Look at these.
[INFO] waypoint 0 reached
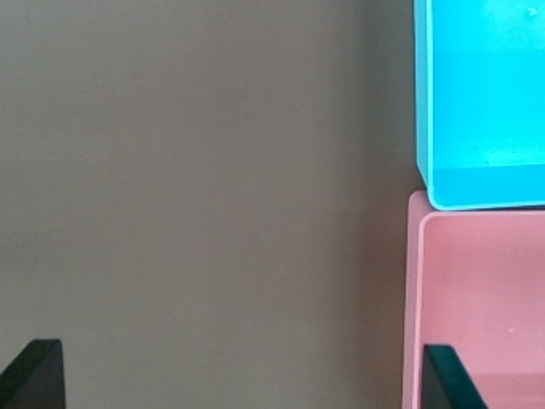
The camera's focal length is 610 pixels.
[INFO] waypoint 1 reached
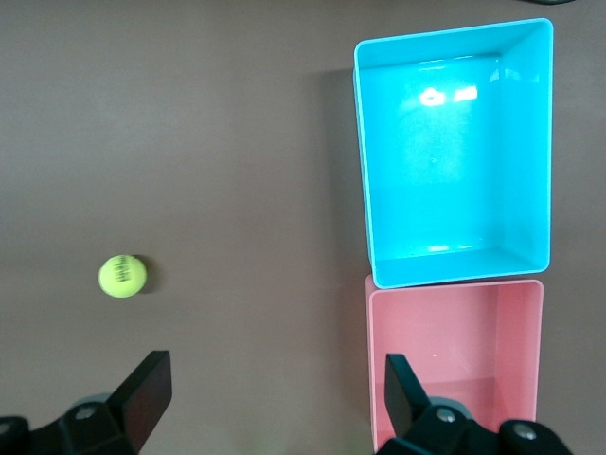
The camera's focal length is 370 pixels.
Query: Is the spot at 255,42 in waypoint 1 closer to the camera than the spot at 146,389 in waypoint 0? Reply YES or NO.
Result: YES.
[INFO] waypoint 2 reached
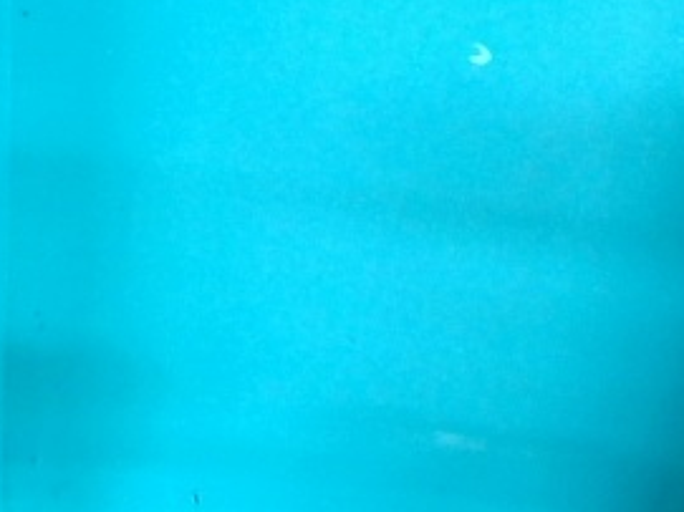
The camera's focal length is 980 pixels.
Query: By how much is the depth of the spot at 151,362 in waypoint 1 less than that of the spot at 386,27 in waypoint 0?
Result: 43.5cm.
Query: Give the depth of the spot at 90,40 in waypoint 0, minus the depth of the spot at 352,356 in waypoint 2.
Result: 30.9cm.
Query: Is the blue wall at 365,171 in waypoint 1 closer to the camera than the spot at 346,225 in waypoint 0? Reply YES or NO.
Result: YES.
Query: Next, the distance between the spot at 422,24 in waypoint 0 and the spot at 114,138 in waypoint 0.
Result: 31.7cm.
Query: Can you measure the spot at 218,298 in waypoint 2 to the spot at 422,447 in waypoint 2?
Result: 7.6cm.
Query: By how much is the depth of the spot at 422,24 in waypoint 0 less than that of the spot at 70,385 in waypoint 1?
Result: 13.5cm.
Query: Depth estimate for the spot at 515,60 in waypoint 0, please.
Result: 57.4cm.
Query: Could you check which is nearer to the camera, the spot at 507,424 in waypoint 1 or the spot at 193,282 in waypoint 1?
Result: The spot at 507,424 in waypoint 1.
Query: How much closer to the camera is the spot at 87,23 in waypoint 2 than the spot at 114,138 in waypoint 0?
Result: 37.4cm.
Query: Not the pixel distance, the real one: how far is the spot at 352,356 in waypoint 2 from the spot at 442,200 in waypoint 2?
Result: 5.0cm.
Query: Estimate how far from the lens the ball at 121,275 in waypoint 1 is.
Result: 56.5cm.
